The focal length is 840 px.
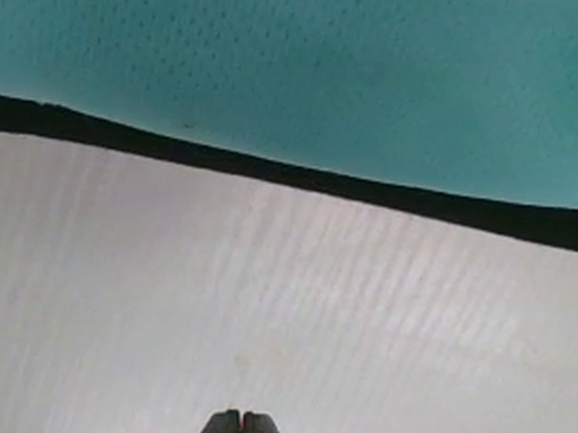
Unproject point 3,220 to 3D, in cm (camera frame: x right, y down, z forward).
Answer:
(-8.0, 0.1, 23.2)

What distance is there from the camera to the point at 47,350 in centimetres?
24.8

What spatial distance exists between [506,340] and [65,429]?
13.9 centimetres

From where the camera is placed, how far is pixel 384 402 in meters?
0.246

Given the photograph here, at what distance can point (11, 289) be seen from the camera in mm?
241

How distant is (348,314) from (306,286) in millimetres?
15

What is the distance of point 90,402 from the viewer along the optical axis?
0.254m

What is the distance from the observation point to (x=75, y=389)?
25.3 centimetres

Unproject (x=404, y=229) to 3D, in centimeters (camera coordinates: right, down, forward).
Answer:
(2.9, 0.4, 22.5)

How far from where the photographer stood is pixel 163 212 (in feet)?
0.745

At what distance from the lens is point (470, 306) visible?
0.762 ft

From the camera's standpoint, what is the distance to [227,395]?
249 mm

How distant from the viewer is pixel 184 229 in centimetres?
22.9

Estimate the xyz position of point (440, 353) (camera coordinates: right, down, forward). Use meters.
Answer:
(0.042, 0.039, 0.238)

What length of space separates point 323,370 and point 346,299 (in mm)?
24

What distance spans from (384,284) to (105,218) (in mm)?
78
